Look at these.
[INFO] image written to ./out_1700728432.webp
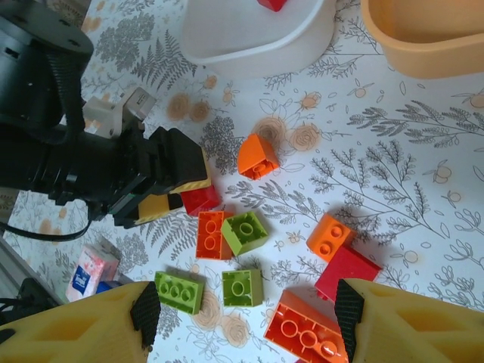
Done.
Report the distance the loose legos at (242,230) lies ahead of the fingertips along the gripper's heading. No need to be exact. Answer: About 16 cm
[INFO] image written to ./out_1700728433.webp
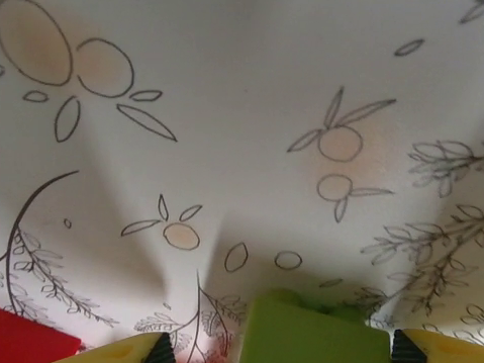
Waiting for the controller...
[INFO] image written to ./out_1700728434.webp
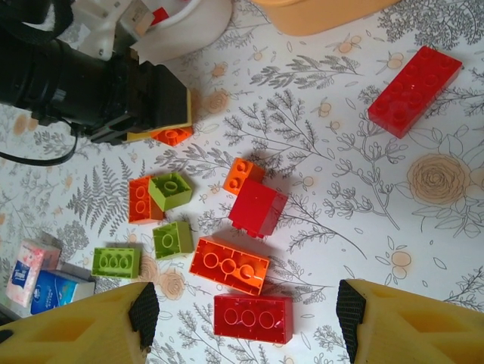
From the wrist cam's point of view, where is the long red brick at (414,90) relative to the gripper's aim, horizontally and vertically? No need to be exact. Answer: 13 cm right, 4 cm up
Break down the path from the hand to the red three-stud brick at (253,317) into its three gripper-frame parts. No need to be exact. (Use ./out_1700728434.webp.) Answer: 1 cm right, 13 cm down, 10 cm forward
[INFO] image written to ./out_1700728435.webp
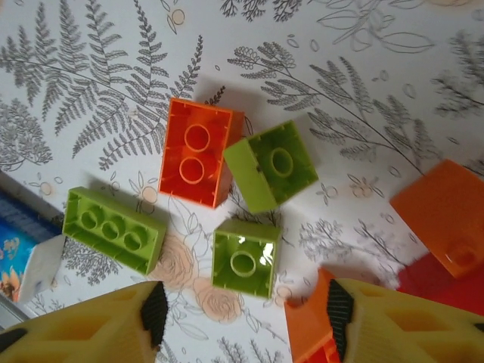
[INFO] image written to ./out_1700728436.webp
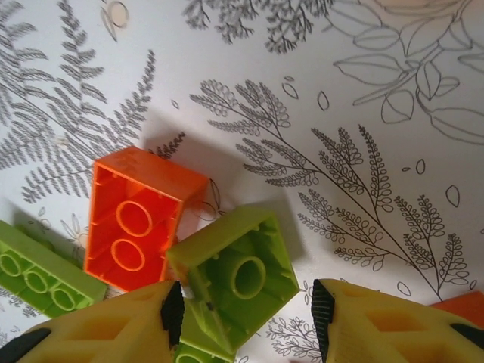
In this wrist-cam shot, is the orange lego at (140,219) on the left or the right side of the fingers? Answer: Left
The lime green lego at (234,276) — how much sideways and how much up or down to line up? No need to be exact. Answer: 0 cm left, 1 cm up
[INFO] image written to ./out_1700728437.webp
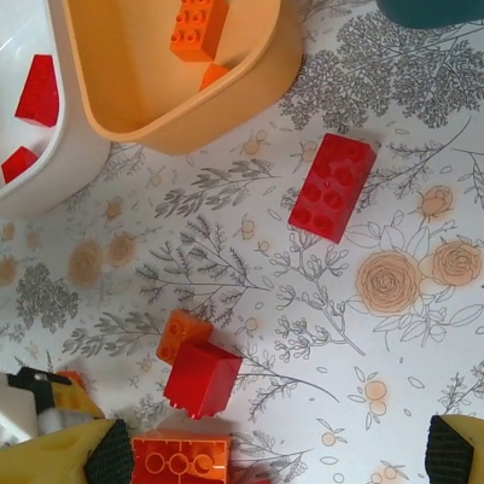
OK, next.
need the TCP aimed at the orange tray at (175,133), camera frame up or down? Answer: Up
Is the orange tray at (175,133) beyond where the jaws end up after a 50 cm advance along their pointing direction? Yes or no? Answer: No
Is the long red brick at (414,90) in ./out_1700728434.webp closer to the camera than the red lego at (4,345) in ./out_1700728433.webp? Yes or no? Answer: No
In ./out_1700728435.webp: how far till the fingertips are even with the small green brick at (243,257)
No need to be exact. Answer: About 5 cm
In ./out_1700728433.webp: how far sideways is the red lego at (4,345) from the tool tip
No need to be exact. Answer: 8 cm left
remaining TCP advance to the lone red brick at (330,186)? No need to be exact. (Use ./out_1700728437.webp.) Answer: About 22 cm
